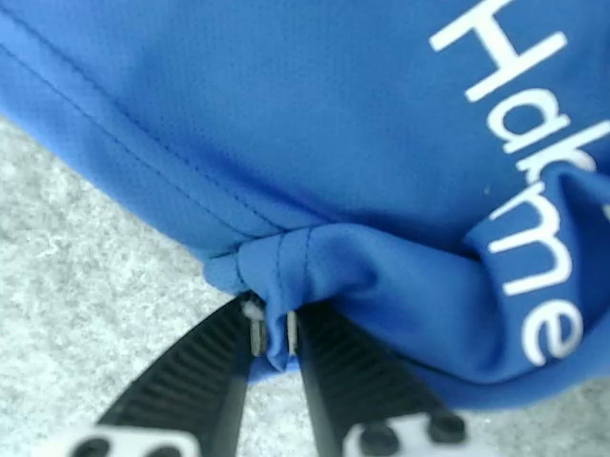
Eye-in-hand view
Query: For this image, determine the depth of the spot at pixel [259, 193]. Give it in cm.
Result: 12.8 centimeters
Query: Distance between the spot at pixel [420, 221] and the spot at pixel [327, 347] please
Give it in cm.
Result: 5.1 centimeters
Query: The spot at pixel [420, 407] — depth? Give it in cm.
Result: 8.5 centimeters
